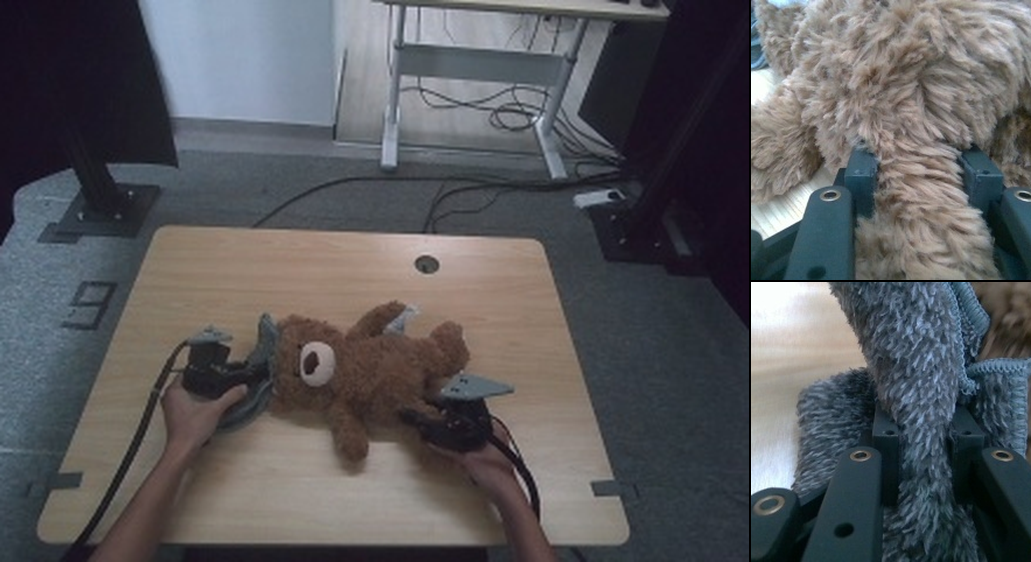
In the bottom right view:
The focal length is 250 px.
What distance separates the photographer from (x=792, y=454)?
112 millimetres

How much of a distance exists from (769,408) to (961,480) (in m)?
0.10

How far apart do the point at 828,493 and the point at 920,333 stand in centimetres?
6.0

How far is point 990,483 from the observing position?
68 mm

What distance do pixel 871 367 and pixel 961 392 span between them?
0.04 meters

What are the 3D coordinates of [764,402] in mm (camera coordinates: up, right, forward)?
(9, -61, 125)

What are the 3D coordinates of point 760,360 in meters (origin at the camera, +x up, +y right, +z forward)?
(0.032, -0.068, 0.136)

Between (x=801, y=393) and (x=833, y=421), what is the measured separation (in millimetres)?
33

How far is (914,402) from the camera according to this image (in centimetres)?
8.8

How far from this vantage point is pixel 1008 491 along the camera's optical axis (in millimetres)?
60

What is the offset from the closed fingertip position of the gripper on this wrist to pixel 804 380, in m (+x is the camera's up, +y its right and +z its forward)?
(0.018, -0.056, 0.031)

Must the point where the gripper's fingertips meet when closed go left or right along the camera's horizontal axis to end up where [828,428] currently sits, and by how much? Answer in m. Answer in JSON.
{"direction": "left", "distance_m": 0.035}

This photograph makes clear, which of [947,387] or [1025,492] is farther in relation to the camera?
[947,387]

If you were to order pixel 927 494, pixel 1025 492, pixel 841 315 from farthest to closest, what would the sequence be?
pixel 841 315 → pixel 927 494 → pixel 1025 492

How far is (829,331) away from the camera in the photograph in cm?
16.2

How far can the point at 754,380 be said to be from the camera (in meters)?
0.13

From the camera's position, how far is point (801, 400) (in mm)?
121

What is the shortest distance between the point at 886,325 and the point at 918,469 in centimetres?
5.1

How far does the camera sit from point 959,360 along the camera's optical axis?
0.308 feet

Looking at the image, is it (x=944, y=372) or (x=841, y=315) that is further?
(x=841, y=315)

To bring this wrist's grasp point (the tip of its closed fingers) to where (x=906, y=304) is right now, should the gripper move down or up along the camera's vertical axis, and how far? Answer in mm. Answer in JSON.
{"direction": "up", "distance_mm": 36}

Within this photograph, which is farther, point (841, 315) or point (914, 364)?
point (841, 315)

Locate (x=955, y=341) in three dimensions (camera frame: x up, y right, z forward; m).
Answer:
(0.029, 0.024, 0.091)

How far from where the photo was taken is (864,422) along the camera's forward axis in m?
0.11

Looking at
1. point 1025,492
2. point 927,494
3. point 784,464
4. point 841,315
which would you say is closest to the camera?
point 1025,492

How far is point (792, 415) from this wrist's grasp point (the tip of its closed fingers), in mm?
57

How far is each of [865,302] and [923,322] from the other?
0.02 meters
